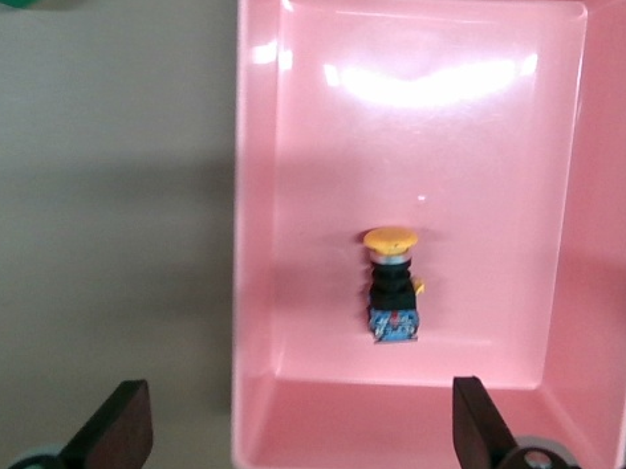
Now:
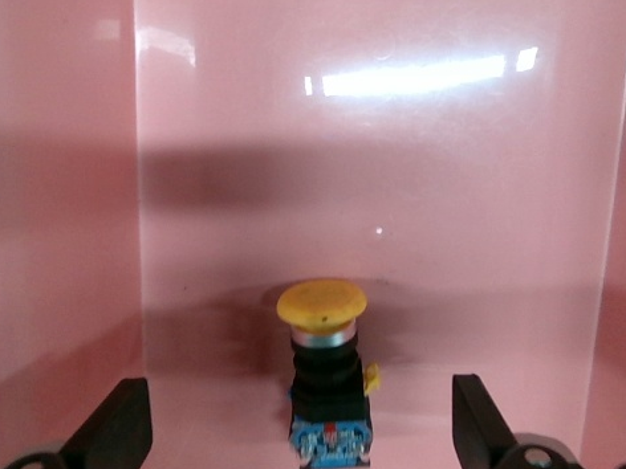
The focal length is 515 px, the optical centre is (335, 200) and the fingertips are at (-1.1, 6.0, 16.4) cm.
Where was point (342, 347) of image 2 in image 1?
[402, 265]
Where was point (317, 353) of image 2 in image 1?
[388, 267]
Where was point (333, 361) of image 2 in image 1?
[397, 272]
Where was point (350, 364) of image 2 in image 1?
[407, 276]
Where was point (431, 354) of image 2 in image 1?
[454, 277]
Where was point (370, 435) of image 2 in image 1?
[418, 320]
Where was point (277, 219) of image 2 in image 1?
[362, 189]
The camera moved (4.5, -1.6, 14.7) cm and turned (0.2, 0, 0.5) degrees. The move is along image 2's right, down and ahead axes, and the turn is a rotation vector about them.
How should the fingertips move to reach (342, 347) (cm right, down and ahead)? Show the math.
In image 1: (402, 265)
Lens distortion: small
With the camera's turn undone = (402, 265) rotated by (-0.2, 0, -0.5) degrees = (403, 266)
Shift in y = 266 - 347 = -81 px
Pixels from centre = 266 - 200 = 66 px
Depth = (focal length * move down - pixels from centre * move ahead) / shift = (515 * (-1.6) - 66 * 14.7) / (-81) = (-824 - 970.2) / (-81) = -1794.2 / (-81) = 22.2 cm
Right of the camera = (x - centre x) * depth / focal length = (342 - 335) * 22.2 / 515 = 0.3 cm
Down from the camera = (y - centre y) * depth / focal length = (347 - 200) * 22.2 / 515 = 6.3 cm
Offset = (right, down, depth) - fingertips = (0.3, 6.3, 22.2) - (-1.1, 6.0, 16.4) = (1.4, 0.3, 5.8) cm
Between the fingers? no
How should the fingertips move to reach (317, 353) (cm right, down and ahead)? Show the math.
In image 1: (388, 267)
Lens distortion: small
With the camera's turn undone = (388, 267) rotated by (-0.2, 0, -0.5) degrees = (389, 268)
Shift in y = 268 - 353 = -85 px
Pixels from centre = 268 - 200 = 68 px
Depth = (focal length * move down - pixels from centre * move ahead) / shift = (515 * (-1.6) - 68 * 14.7) / (-85) = (-824 - 999.6) / (-85) = -1823.6 / (-85) = 21.5 cm
Right of the camera = (x - centre x) * depth / focal length = (317 - 335) * 21.5 / 515 = -0.8 cm
Down from the camera = (y - centre y) * depth / focal length = (353 - 200) * 21.5 / 515 = 6.4 cm
Offset = (right, down, depth) - fingertips = (-0.8, 6.4, 21.5) - (-1.1, 6.0, 16.4) = (0.3, 0.4, 5.1) cm
Between the fingers? no
